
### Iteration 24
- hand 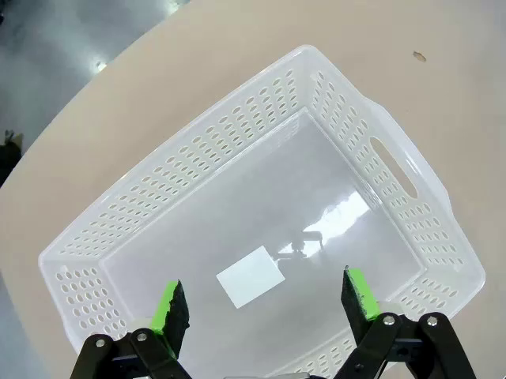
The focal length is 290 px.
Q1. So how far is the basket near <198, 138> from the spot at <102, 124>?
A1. Roughly 15.3 centimeters.

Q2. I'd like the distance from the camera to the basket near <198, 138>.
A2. It's roughly 20.3 centimeters from the lens.

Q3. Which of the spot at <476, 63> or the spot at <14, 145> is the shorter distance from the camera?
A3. Should be the spot at <476, 63>.

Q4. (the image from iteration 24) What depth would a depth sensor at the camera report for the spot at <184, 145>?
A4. It's about 19.6 centimeters away.


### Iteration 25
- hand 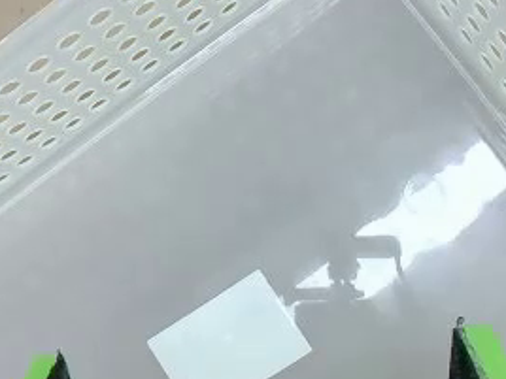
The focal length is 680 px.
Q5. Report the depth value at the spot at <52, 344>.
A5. 25.1 centimeters.

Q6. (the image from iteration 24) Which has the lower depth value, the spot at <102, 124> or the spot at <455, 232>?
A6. The spot at <455, 232> is closer.


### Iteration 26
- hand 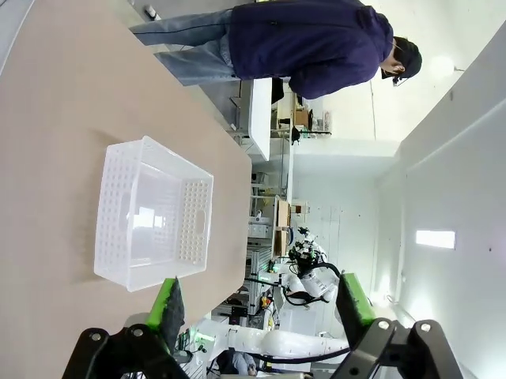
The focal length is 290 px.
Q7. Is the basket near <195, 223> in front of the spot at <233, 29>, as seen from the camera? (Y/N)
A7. Y.

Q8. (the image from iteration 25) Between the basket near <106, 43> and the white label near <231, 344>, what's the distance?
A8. I get 11.3 centimeters.

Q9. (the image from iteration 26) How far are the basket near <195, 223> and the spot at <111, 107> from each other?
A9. About 31.9 centimeters, straight-line.

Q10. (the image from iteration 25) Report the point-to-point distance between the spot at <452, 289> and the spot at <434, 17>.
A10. 9.7 centimeters or so.

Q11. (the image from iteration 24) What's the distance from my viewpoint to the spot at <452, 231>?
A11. The camera is 15.7 centimeters from the spot at <452, 231>.

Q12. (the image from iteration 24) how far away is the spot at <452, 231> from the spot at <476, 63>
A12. About 22.5 centimeters.

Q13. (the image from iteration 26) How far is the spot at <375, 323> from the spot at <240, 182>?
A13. Close to 104.6 centimeters.

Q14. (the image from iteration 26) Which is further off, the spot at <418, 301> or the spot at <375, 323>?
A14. It's the spot at <418, 301>.

